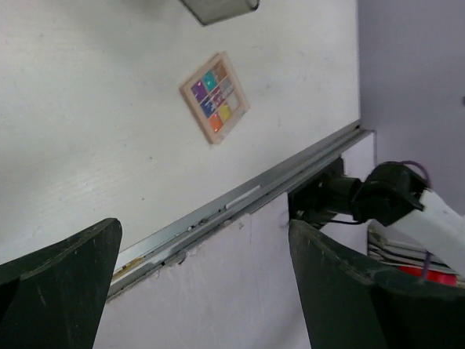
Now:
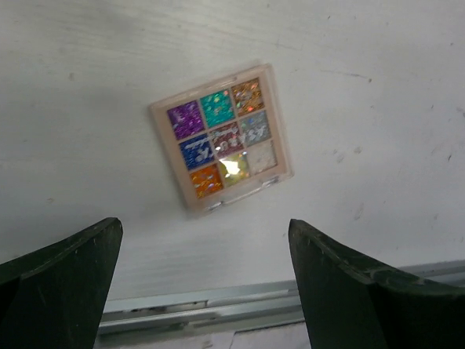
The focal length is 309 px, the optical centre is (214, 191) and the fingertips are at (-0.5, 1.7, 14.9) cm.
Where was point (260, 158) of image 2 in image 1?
[233, 102]
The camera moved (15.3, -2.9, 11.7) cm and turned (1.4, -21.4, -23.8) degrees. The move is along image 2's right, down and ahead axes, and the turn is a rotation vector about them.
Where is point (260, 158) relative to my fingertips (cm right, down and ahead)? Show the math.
In image 1: (233, 102)
Lens distortion: small
With the camera's turn undone = (233, 102) rotated by (-1.4, 21.4, 23.8) degrees = (392, 142)
Shift in x = 392 - 260 = 132 px
Pixels from centre = 392 - 214 = 178 px
Depth = (focal length * move right - pixels from centre * move ahead) / shift = (309 * 15.3 - 178 * 11.7) / 132 = (4727.7 - 2082.6) / 132 = 2645.1 / 132 = 20.0 cm
Right of the camera = (x - centre x) * depth / focal length = (260 - 214) * 20.0 / 309 = 3.0 cm
Down from the camera = (y - centre y) * depth / focal length = (158 - 191) * 20.0 / 309 = -2.1 cm
From the fingertips = (right, down, depth) - fingertips = (3.0, -2.1, 20.0) - (-0.5, 1.7, 14.9) = (3.5, -3.8, 5.1) cm
Between the fingers? no
